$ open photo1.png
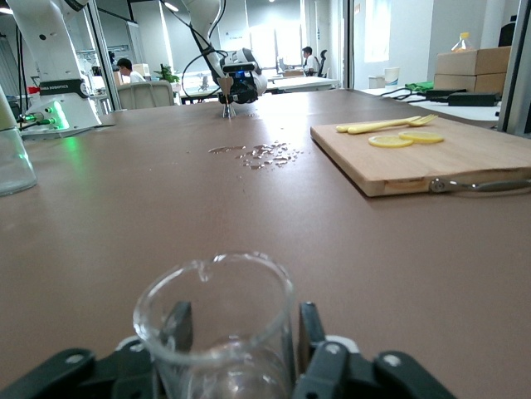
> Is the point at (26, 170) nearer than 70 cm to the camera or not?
Yes
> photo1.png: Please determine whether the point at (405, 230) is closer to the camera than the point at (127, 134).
Yes
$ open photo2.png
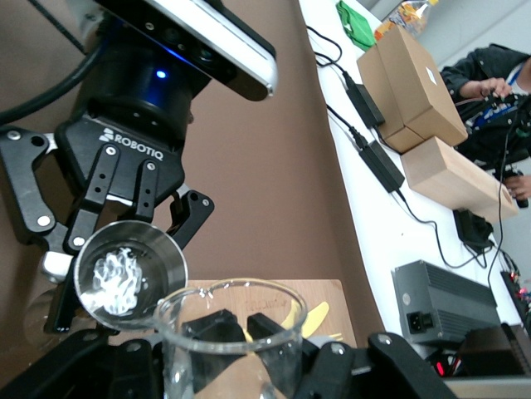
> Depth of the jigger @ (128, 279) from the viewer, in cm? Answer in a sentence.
The camera is separated from the jigger @ (128, 279) by 17.2 cm.
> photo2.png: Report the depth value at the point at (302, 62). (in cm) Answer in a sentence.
The point at (302, 62) is at a depth of 66.0 cm.
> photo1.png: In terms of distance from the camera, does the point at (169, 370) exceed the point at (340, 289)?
No
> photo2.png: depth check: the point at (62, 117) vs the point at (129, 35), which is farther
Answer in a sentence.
Between the point at (62, 117) and the point at (129, 35), the one lying at greater depth is the point at (62, 117).
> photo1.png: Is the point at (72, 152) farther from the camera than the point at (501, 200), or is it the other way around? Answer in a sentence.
Of the point at (72, 152) and the point at (501, 200), the more distant from the viewpoint is the point at (72, 152).
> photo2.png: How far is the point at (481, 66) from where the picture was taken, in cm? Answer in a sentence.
The camera is separated from the point at (481, 66) by 112.7 cm.
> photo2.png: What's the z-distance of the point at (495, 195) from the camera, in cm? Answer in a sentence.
The camera is separated from the point at (495, 195) by 81.7 cm.
